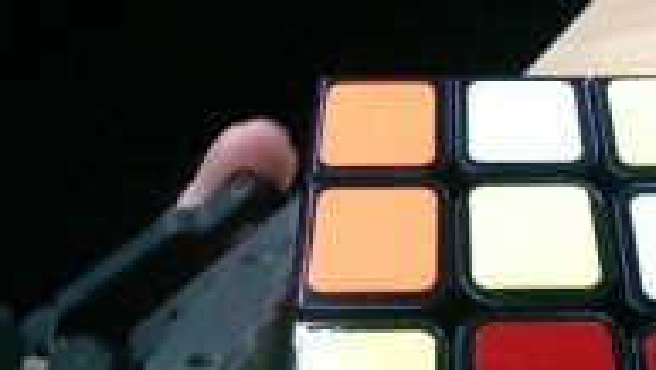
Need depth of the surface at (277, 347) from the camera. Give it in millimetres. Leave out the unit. 77
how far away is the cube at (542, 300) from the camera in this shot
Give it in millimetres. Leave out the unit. 89
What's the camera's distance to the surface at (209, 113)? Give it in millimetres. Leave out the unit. 1119
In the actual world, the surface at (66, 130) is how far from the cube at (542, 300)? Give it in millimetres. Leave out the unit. 1037
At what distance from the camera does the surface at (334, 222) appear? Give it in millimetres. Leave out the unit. 92
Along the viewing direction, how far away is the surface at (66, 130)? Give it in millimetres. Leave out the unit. 1057
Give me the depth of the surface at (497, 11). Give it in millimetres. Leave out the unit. 1293
